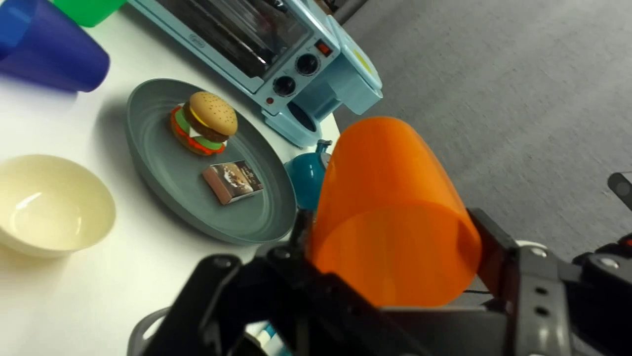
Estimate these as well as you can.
the grey plate seen at (163, 163) to the light-blue toaster oven seen at (276, 74) dist (mm)	281
measured depth of point (352, 70) (mm)	624
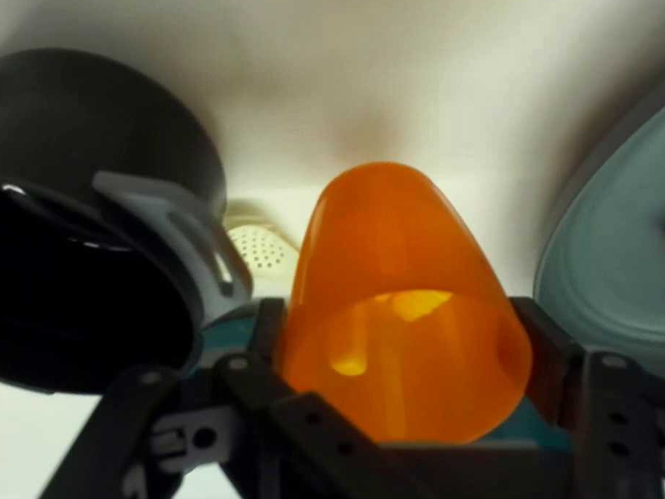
point (510, 47) to the orange cup seen at (382, 231) dist (mm)	100
measured depth of the orange cup seen at (382, 231) (mm)	151
